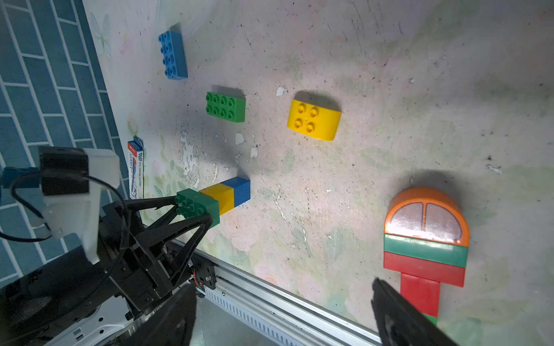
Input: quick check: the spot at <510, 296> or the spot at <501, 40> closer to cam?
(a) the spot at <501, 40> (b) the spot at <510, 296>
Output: (a)
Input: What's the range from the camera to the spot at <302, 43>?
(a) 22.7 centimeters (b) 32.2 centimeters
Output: (a)
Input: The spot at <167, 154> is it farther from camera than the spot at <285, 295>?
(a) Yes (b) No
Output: (a)
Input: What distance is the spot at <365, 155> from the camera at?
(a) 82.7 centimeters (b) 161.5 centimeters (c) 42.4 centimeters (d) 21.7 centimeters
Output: (d)
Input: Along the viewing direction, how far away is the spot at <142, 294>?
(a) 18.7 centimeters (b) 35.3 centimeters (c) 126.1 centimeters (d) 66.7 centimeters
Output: (a)
